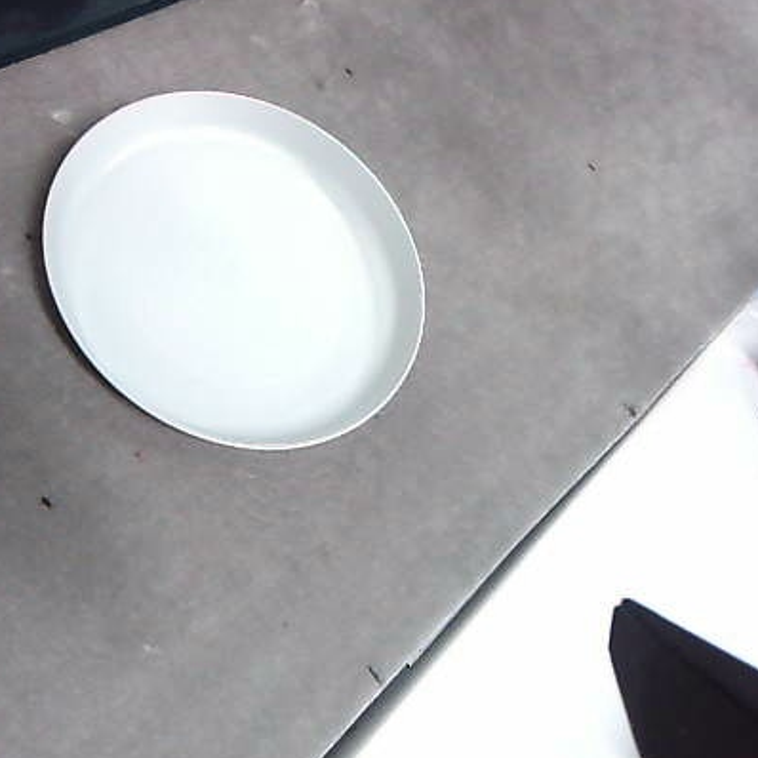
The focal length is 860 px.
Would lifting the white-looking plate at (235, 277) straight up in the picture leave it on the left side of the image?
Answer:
Yes
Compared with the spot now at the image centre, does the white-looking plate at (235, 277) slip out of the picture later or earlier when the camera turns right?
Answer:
Earlier
